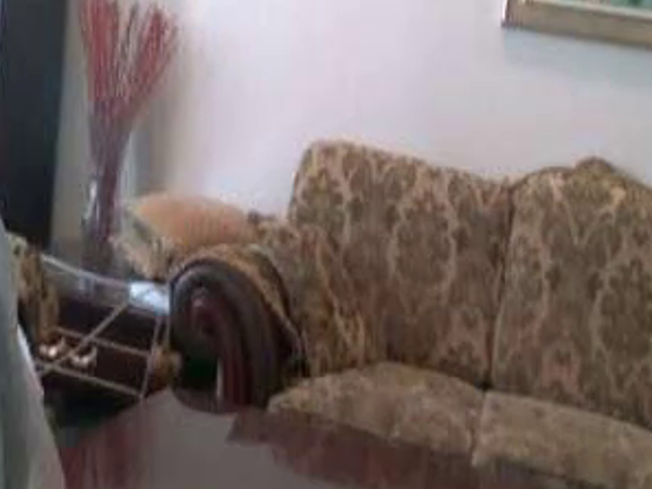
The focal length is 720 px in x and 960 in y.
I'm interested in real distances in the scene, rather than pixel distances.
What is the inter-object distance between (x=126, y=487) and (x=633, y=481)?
1211mm

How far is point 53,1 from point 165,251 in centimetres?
116.7

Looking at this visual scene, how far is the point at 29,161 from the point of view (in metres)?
2.951

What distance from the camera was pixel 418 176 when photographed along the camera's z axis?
96.67 inches

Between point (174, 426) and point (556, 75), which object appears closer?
point (174, 426)

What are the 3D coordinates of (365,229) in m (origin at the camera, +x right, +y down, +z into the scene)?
(0.133, -0.039, 2.447)

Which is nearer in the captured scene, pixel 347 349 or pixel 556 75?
pixel 347 349

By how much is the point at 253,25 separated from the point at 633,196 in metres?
1.507

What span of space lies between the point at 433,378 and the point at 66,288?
3.834 ft

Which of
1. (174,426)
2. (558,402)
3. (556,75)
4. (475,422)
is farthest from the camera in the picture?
(556,75)

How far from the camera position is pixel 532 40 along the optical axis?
2.625 metres

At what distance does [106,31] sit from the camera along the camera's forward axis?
9.291ft

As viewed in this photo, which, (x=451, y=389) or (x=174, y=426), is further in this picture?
(x=451, y=389)

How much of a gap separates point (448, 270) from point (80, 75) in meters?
1.741

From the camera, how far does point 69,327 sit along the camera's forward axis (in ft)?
7.124

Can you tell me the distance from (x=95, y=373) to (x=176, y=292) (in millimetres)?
384

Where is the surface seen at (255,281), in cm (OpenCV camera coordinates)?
(-19.6, 7.8, 198.3)

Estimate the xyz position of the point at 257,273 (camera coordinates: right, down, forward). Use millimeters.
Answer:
(-193, 60, 2014)

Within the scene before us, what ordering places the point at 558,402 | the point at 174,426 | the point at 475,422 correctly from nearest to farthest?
the point at 174,426
the point at 475,422
the point at 558,402

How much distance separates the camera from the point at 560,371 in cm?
225.0

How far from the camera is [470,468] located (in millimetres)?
1399

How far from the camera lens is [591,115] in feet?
8.454

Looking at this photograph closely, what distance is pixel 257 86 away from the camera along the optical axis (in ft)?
9.469
